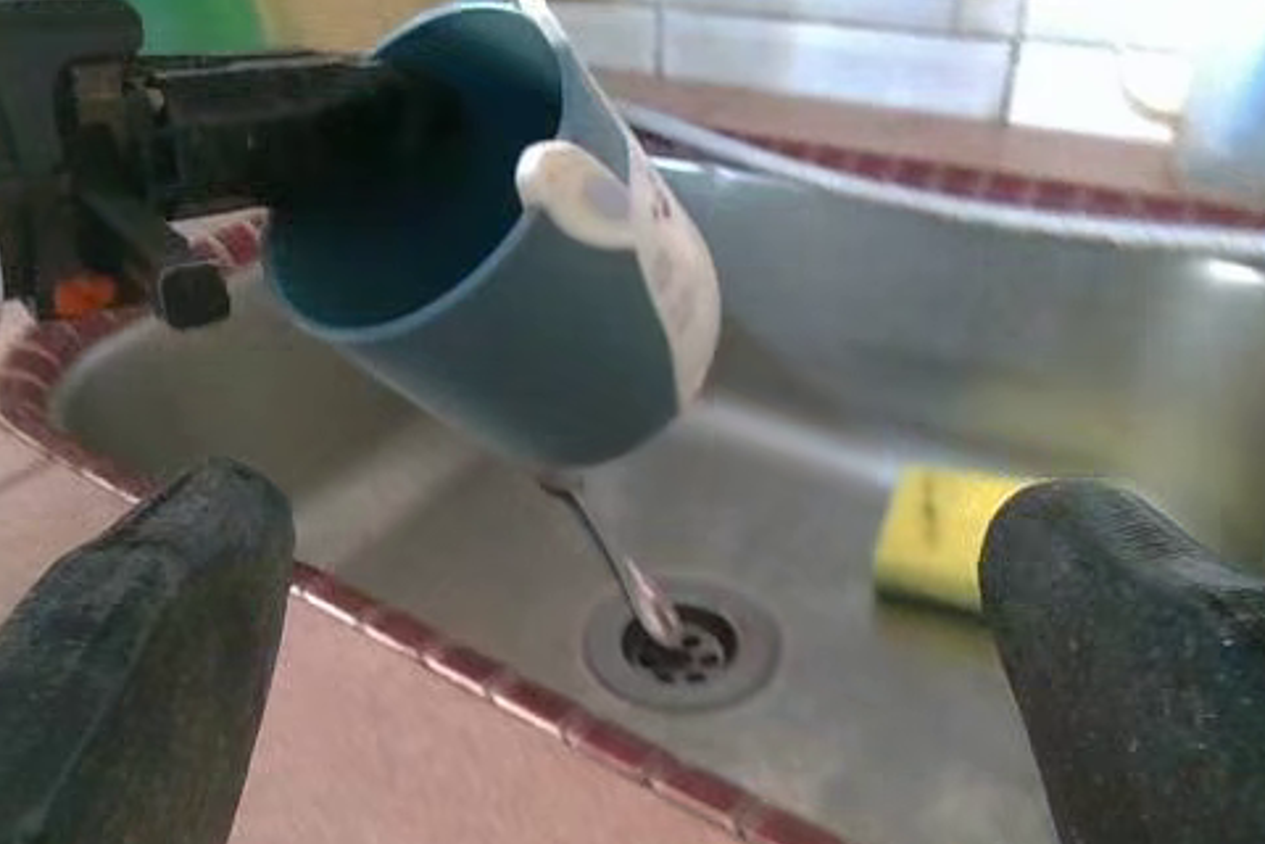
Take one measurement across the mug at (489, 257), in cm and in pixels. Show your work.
Real span ≈ 7.6 cm
Edge pixels: (347, 353), (644, 153)
Span in pixels = √((644 - 347)² + (353 - 153)²) = 358 px
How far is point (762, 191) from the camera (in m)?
0.484
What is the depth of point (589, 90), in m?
0.212
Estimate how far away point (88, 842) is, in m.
0.059
